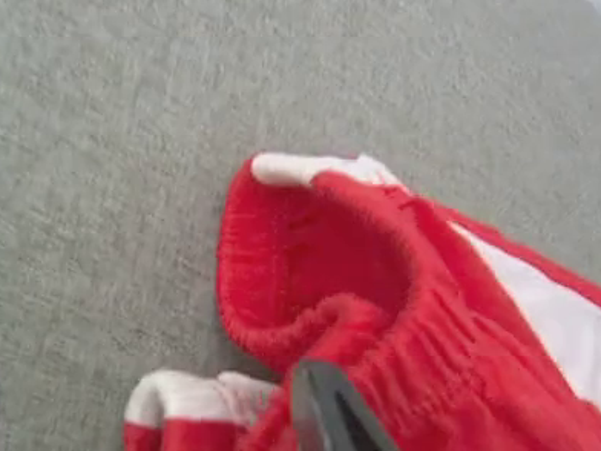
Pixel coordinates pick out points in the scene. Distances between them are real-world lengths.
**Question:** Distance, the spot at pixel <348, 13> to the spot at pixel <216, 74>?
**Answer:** 62 millimetres

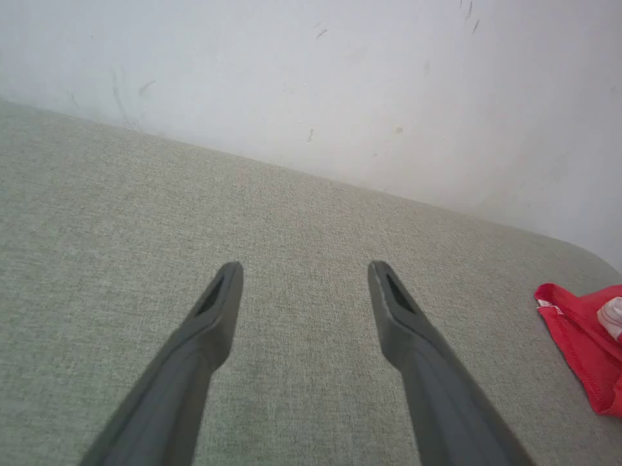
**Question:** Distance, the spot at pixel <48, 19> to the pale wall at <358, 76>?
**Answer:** 372 millimetres

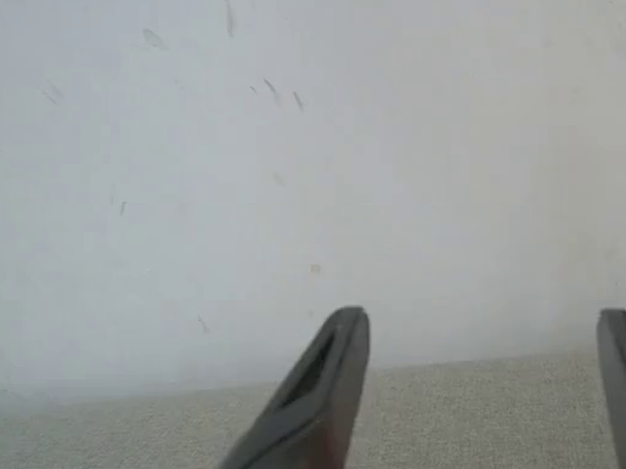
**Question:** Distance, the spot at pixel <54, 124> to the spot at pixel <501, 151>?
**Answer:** 369 millimetres

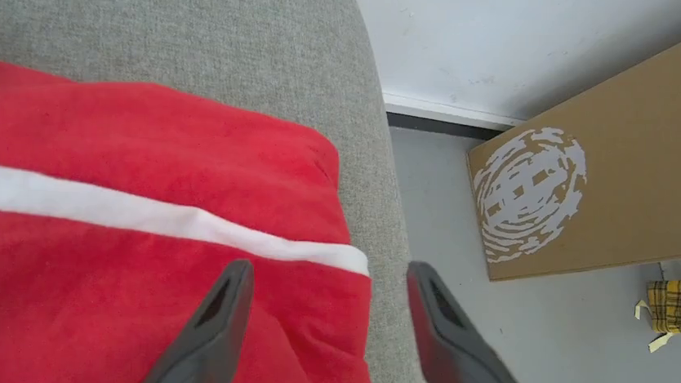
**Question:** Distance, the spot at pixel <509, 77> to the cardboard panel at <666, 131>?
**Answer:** 207 millimetres

